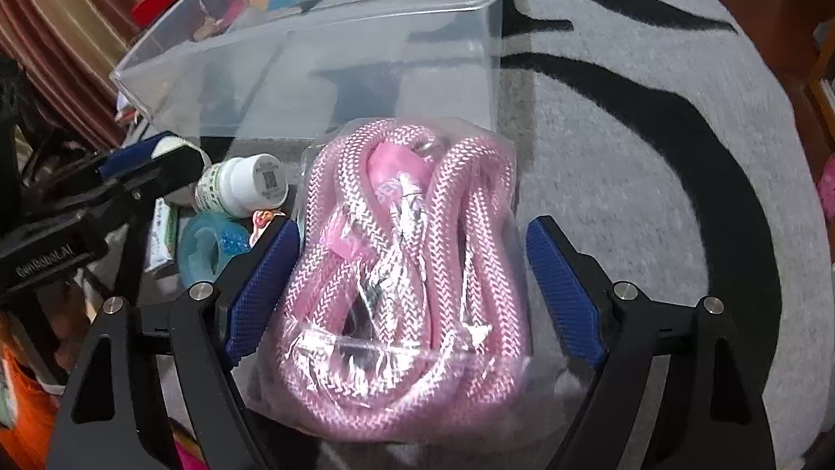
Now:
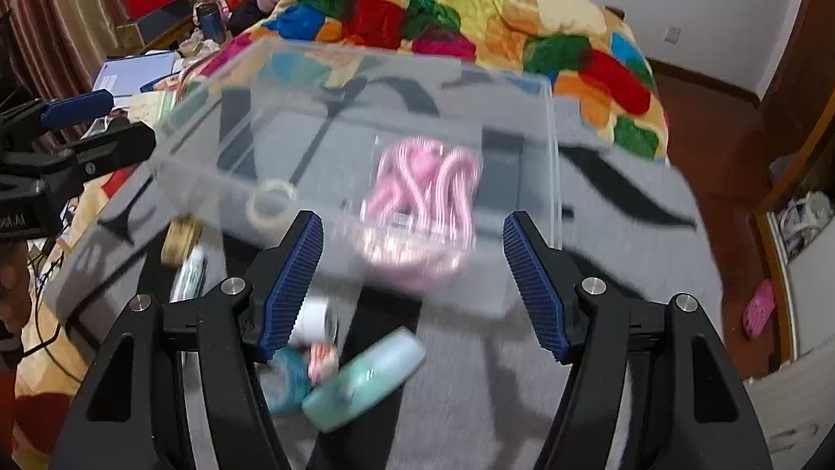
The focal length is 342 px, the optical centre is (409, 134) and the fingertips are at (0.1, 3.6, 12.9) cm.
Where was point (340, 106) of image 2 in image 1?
[313, 3]
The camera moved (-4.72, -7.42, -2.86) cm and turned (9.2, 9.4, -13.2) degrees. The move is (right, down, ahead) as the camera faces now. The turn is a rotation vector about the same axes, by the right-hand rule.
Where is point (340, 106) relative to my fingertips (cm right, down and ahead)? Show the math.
Same point in image 1: (313, 3)
Lens distortion: too large to triangulate
Depth ≈ 31.4 cm
Right of the camera ≈ -6.5 cm
Down from the camera ≈ -2.6 cm
Offset = (right, down, depth) − fingertips = (-6.5, -2.6, 31.4) − (0.1, 3.6, 12.9) = (-6.6, -6.2, 18.5) cm
Is that point where the fingertips would close? no
